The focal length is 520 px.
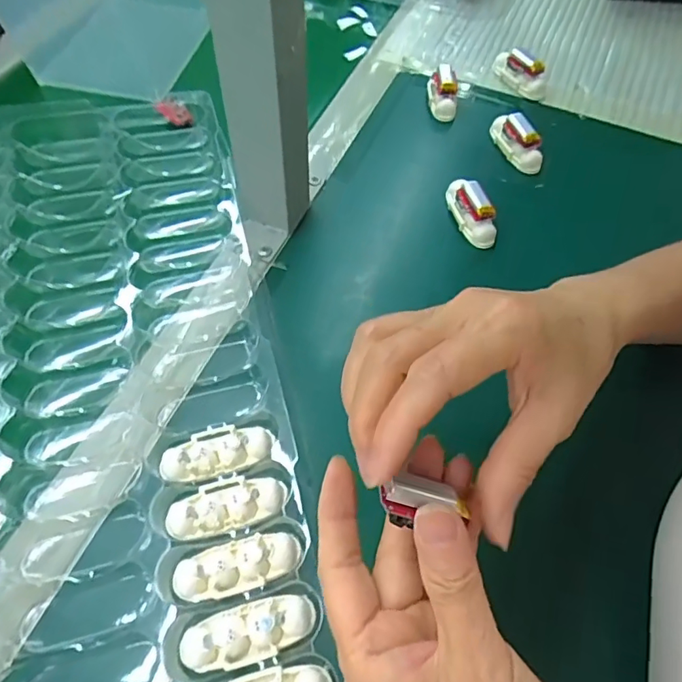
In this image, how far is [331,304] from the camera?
36.4 centimetres

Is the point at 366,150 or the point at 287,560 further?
the point at 366,150

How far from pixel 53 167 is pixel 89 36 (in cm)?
12.7

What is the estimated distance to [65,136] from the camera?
1.415 ft

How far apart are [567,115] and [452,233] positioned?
0.187 m

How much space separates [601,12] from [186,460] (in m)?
0.661

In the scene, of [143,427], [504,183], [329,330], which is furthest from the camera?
[504,183]

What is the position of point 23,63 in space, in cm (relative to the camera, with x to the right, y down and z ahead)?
(-29.2, -25.6, 47.6)

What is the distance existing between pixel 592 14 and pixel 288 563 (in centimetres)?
66.5

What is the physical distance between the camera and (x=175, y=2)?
395mm

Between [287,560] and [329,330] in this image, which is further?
[329,330]

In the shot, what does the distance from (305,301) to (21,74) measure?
0.374 meters

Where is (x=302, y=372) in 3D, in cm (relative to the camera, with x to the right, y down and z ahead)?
(-2.5, 2.0, 32.8)

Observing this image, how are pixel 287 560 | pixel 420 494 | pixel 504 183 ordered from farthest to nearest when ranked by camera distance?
pixel 504 183 > pixel 287 560 > pixel 420 494

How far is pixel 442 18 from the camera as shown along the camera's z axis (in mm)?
553

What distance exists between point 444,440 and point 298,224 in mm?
246

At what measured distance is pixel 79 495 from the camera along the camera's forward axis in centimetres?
30.2

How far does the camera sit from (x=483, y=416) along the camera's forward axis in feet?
0.680

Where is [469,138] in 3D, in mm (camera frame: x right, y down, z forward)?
(115, -180, 460)

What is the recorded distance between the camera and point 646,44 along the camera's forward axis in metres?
0.562

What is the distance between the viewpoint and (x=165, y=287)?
366 mm

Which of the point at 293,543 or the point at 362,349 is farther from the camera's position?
the point at 293,543

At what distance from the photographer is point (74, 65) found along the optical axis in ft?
1.543
